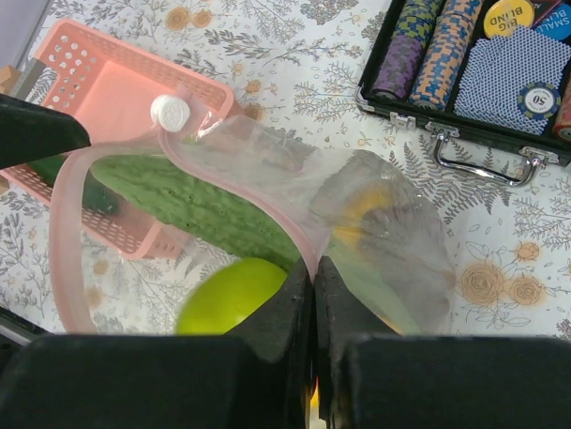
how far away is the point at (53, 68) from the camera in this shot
Roughly 0.556 m
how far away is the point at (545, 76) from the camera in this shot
Roughly 0.391 m
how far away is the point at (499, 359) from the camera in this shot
Roughly 0.031 m
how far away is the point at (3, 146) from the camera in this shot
Roughly 0.154 m
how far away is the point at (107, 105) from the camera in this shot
Roughly 0.594 m
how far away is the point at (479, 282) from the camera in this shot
Roughly 0.395 m
